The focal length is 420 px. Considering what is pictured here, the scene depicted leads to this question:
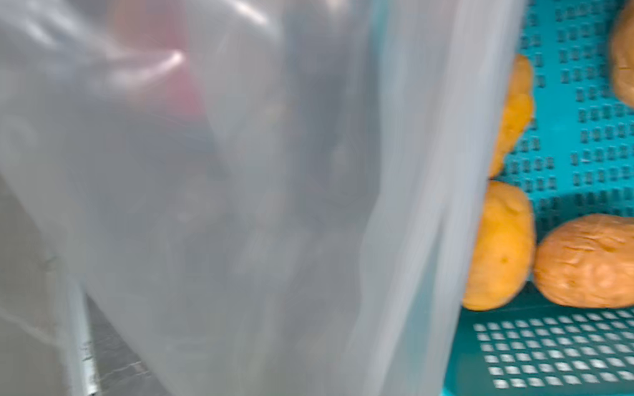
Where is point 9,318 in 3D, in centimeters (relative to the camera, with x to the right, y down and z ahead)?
(-30.1, 11.3, 42.8)

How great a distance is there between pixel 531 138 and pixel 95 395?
47.4 centimetres

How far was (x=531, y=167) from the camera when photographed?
1.074 feet

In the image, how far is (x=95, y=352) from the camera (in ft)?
1.369

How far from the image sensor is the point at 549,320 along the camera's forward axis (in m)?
0.288

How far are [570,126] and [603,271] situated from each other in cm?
11.2

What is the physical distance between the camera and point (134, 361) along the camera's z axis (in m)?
0.406

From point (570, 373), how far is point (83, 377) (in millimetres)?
457

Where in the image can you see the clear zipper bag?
(201,133)

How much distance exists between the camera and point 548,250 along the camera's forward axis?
0.935 ft

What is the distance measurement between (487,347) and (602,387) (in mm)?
69

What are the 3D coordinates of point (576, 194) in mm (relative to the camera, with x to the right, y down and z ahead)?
(208, -2, 322)

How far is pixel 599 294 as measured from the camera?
0.273 metres

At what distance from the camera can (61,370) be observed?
472 mm

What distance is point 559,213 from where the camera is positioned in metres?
0.321
